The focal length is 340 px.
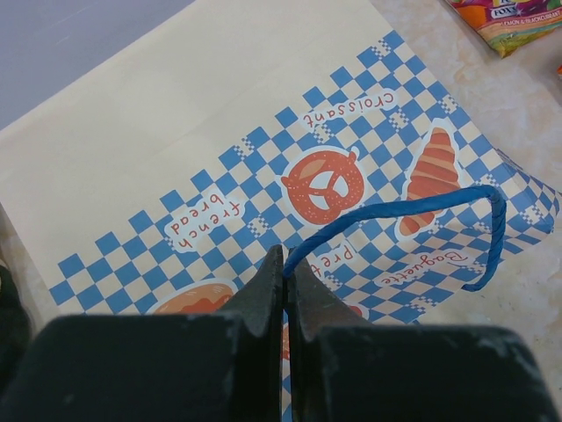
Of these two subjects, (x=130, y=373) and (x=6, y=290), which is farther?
(x=6, y=290)

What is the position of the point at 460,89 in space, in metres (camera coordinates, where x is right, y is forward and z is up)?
(0.193, 0.375, 0.135)

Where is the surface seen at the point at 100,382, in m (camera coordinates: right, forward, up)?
(-0.017, 0.031, -0.015)

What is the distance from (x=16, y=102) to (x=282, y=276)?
1.317 feet

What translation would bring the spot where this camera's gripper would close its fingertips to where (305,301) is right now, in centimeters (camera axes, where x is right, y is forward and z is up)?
(0.4, -6.2, -0.4)

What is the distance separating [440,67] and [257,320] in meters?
0.403

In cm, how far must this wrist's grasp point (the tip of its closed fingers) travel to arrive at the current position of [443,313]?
24.4

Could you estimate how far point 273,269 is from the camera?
0.374 ft

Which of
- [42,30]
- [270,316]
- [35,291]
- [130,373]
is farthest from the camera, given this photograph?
[35,291]

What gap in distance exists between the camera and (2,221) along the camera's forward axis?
0.370 metres

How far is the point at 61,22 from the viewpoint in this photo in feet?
1.037

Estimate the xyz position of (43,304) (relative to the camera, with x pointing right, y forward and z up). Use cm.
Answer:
(-25.0, 35.0, -9.6)

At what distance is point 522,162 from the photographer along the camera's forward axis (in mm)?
354

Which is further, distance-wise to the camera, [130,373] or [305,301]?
[305,301]

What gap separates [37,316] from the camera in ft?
1.141

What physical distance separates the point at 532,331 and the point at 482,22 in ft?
1.058

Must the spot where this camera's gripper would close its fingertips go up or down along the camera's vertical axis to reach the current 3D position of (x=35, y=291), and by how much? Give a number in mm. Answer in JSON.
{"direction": "down", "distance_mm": 64}

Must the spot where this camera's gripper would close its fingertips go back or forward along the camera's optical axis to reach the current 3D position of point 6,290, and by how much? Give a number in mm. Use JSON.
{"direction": "forward", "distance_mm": 190}

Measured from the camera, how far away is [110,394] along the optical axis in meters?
0.030

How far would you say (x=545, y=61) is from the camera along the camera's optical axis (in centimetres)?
37.7

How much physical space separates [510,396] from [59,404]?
3.9cm

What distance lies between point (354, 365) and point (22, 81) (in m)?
0.440

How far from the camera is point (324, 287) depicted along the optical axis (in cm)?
9.8

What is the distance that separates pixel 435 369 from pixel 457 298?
0.342 metres

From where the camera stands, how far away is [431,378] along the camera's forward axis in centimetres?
3.0

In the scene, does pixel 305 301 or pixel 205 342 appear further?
pixel 305 301

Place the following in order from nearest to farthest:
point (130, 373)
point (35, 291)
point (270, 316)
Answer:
point (130, 373), point (270, 316), point (35, 291)
